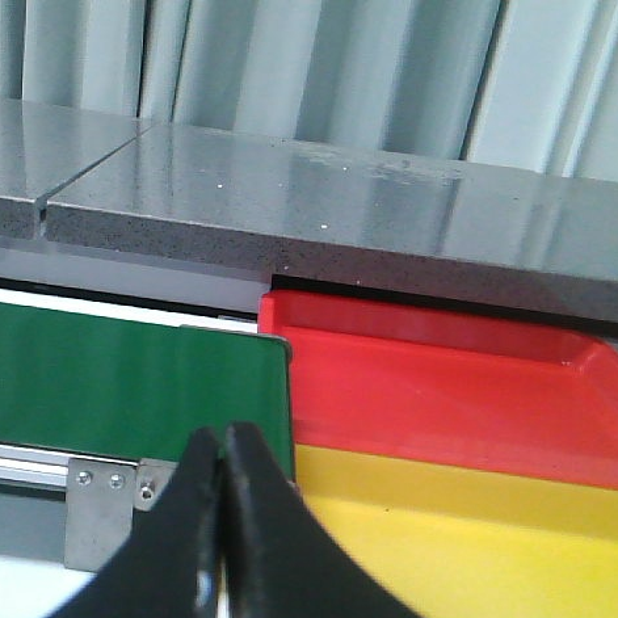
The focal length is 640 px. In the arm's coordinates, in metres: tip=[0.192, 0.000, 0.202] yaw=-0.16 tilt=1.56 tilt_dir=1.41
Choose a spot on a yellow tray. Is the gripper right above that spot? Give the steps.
Yellow tray: at (483, 550)
Where the gripper would land: below the picture
Error right in the picture ≈ 0.163 m
Error up in the picture ≈ 0.204 m
Picture right, in the arm's axes = (cos(yaw), sin(yaw)) = (cos(-0.16), sin(-0.16)) = (0.987, -0.159)
Picture up, in the arm's axes = (-sin(yaw), cos(yaw)) = (0.159, 0.987)
Move = error right · picture right + error up · picture up = 0.163 · (0.987, -0.159) + 0.204 · (0.159, 0.987) = (0.193, 0.175) m
New position = tip + move = (0.192, 0.000) + (0.193, 0.175) = (0.385, 0.175) m
Distance to move = √(0.193² + 0.175²) = 0.261 m
Lined up (within 0.02 m)? 0.261 ≥ 0.02, so no
